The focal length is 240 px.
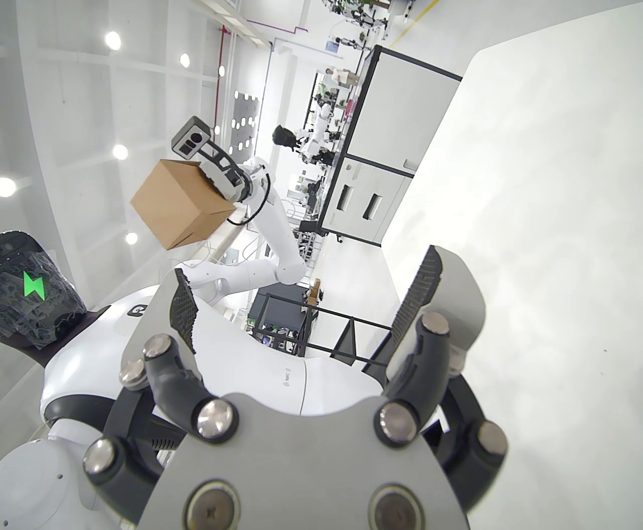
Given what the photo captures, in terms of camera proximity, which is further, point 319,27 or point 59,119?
point 319,27

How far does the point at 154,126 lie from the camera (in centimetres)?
449.7

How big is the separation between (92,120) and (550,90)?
5.170 metres

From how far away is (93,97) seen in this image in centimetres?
333.2

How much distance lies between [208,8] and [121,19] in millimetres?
2089

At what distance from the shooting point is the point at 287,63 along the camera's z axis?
5495 millimetres

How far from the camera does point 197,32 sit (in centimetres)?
466.0

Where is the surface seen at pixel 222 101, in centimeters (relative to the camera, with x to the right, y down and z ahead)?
(-221.1, -401.1, 588.5)

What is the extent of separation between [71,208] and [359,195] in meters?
4.694

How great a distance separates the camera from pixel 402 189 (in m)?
1.036

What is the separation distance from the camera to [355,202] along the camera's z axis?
110.1cm

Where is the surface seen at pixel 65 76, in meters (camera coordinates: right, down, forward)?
(-3.293, -2.509, 2.891)

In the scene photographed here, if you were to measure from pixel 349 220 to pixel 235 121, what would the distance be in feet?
20.758

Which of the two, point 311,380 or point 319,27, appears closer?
point 311,380

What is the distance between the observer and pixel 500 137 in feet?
1.331

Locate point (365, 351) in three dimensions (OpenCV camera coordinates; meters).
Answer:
(0.630, 1.046, 2.753)

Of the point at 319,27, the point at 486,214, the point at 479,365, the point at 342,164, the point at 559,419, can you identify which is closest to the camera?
the point at 559,419

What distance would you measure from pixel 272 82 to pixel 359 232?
20.648ft

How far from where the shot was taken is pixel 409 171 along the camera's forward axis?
99.1 cm

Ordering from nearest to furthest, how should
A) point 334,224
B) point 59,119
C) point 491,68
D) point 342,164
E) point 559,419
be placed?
1. point 559,419
2. point 491,68
3. point 342,164
4. point 334,224
5. point 59,119

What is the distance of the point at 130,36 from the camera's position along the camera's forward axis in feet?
11.594

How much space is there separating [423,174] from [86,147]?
4892mm
